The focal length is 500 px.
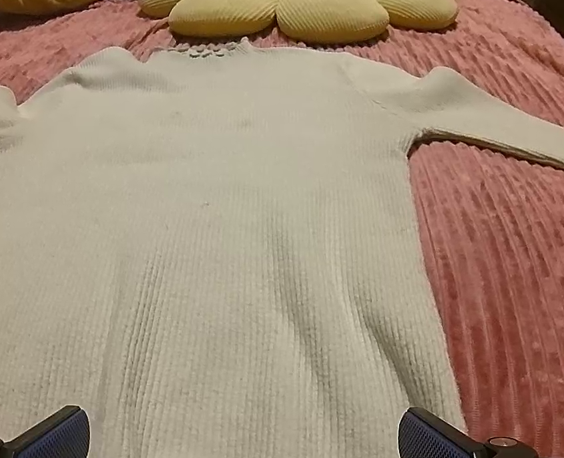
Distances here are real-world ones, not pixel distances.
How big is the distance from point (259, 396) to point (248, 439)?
0.079 feet

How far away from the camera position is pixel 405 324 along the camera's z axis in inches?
10.04

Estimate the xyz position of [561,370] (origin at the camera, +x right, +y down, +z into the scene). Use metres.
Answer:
(0.165, 0.076, 0.250)

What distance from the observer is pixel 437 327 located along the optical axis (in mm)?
249

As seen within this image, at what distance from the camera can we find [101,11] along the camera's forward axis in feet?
2.690

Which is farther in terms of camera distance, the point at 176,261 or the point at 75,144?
the point at 75,144

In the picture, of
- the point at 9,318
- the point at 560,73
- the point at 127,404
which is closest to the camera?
the point at 127,404

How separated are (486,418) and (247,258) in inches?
6.77

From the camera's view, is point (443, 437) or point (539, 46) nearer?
point (443, 437)

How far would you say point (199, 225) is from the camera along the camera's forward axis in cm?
33.5

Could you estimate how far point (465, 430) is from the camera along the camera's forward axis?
0.205 m

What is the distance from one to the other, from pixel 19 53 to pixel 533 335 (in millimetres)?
818

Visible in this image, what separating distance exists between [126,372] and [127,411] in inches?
0.90

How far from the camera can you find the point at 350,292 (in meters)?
0.285

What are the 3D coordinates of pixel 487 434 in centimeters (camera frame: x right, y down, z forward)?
(10.7, 10.1, 22.3)

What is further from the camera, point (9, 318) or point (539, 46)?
point (539, 46)

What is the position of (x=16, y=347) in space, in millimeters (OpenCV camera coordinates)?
(-154, 66, 254)

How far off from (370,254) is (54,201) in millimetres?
240

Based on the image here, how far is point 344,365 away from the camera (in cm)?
24.7

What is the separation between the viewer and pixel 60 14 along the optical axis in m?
0.868

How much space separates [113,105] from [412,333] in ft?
1.280

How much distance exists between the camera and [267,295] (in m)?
0.291

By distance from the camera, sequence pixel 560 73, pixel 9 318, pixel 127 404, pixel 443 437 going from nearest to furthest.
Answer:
pixel 443 437 → pixel 127 404 → pixel 9 318 → pixel 560 73
